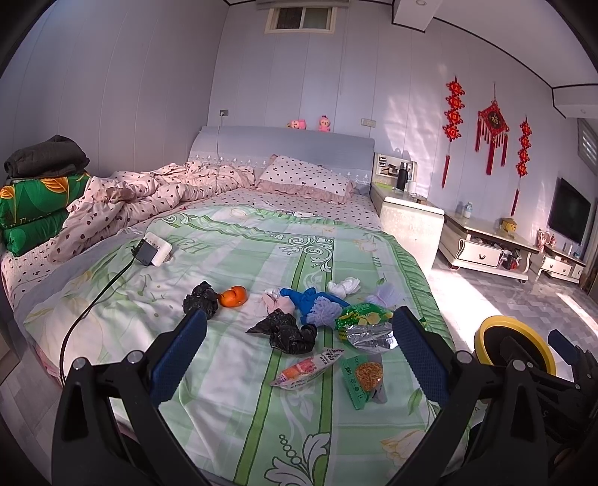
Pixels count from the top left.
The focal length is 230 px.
Input: Does the photo show a white nightstand? True or false?
Output: true
Input: At what distance from the camera does the orange peel appear? (Use n/a if it's out of view.)
Output: In camera coordinates, the orange peel has a depth of 45.8cm.
Input: what is distance of the white charger block to the camera
(Use n/a if it's out of view.)
Output: Relative to the camera, the white charger block sits at a depth of 59.0cm.
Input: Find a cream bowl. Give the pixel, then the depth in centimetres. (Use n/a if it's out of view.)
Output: n/a
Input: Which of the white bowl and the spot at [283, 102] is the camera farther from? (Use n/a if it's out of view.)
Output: n/a
Input: Are the camera and the spot at [168, 125] separated by more than 90cm? True or false?
Output: true
